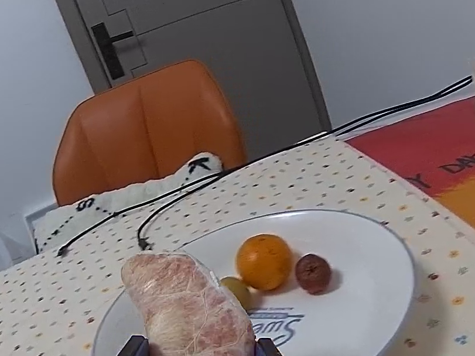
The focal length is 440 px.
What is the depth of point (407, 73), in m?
1.07
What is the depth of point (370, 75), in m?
1.28
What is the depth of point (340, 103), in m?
1.61
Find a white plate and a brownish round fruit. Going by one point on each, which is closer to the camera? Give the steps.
White plate: pixel (345, 326), depth ≈ 25.4 cm
Brownish round fruit: pixel (313, 270), depth ≈ 28.6 cm
Comparison: 25.4 < 28.6
Closer: white plate
